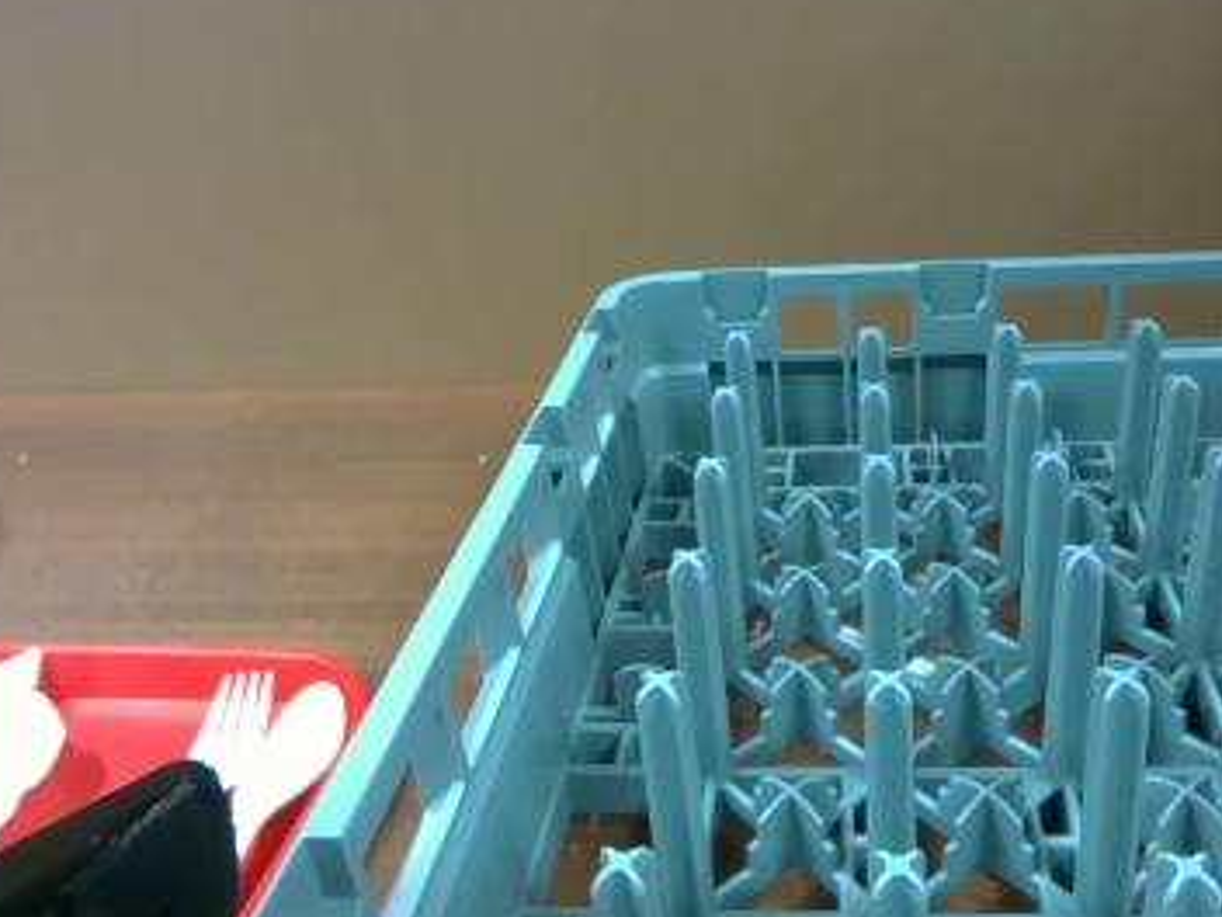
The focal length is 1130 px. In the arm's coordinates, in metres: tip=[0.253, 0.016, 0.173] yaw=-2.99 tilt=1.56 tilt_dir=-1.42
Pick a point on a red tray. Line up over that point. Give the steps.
Red tray: at (130, 689)
Spot straight below the gripper: below the picture
Offset right in the picture ≈ -0.241 m
Offset up in the picture ≈ 0.248 m
Picture right, in the arm's axes = (cos(yaw), sin(yaw)) = (cos(-2.99), sin(-2.99)) = (-0.989, -0.151)
Picture up, in the arm's axes = (-sin(yaw), cos(yaw)) = (0.151, -0.989)
Move = offset right × picture right + offset up × picture up = -0.241 × (-0.989, -0.151) + 0.248 × (0.151, -0.989) = (0.276, -0.209) m
Goal = tip + move = (0.253, 0.016) + (0.276, -0.209) = (0.529, -0.193) m
Length of the move = √(0.276² + (-0.209)²) = 0.346 m
Lined up before the move (within 0.02 m)? 0.346 ≥ 0.02, so no
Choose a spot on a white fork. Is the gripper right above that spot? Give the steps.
White fork: at (237, 717)
Spot straight below the gripper: below the picture
Offset right in the picture ≈ -0.190 m
Offset up in the picture ≈ 0.225 m
Picture right, in the arm's axes = (cos(yaw), sin(yaw)) = (cos(-2.99), sin(-2.99)) = (-0.989, -0.151)
Picture up, in the arm's axes = (-sin(yaw), cos(yaw)) = (0.151, -0.989)
Move = offset right × picture right + offset up × picture up = -0.190 × (-0.989, -0.151) + 0.225 × (0.151, -0.989) = (0.222, -0.194) m
Goal = tip + move = (0.253, 0.016) + (0.222, -0.194) = (0.475, -0.178) m
Length of the move = √(0.222² + (-0.194)²) = 0.295 m
Lined up (within 0.02 m)? 0.295 ≥ 0.02, so no
